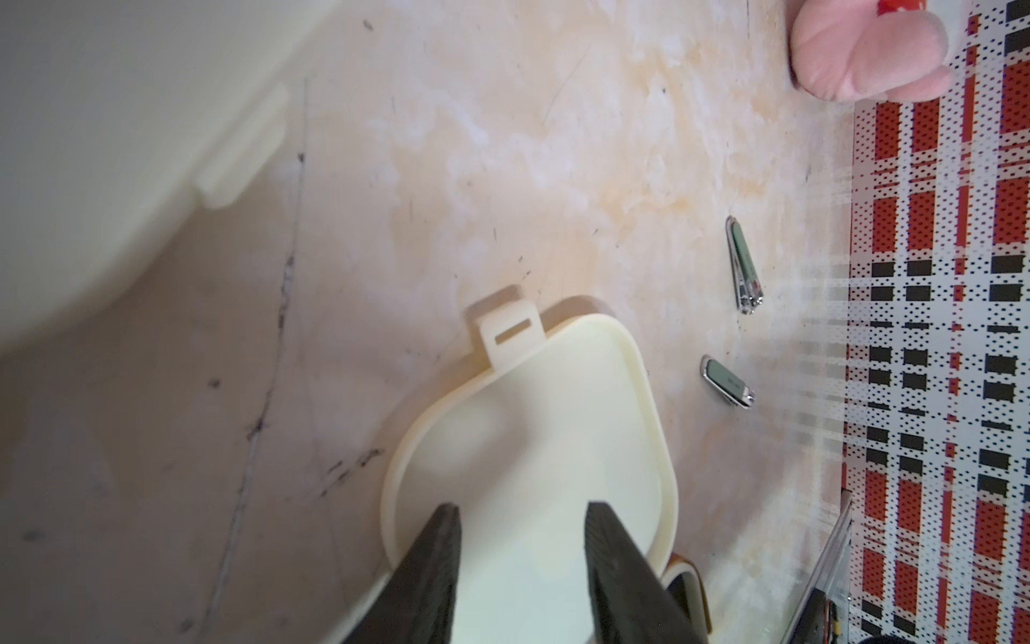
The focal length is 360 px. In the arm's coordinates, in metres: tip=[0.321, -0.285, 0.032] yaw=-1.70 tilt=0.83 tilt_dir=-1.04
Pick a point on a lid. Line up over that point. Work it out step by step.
Lid: pixel (529, 436)
Where the gripper would land: (490, 503)
Error right in the image ~ 0.014 m
Error up in the image ~ 0.016 m
Image right, in the arm's axes = (cos(yaw), sin(yaw)) = (cos(-1.70), sin(-1.70)) = (-0.129, -0.992)
Image up, in the arm's axes = (-sin(yaw), cos(yaw)) = (0.992, -0.129)
Move = error right * image right + error up * image up = 0.014 * (-0.129, -0.992) + 0.016 * (0.992, -0.129) = (0.014, -0.016) m
Target = tip + move = (0.321, -0.285) + (0.014, -0.016) = (0.335, -0.301) m
Distance to move = sqrt(0.014**2 + (-0.016)**2) = 0.021 m
Already lined up (within 0.02 m)? 0.021 >= 0.02, so no
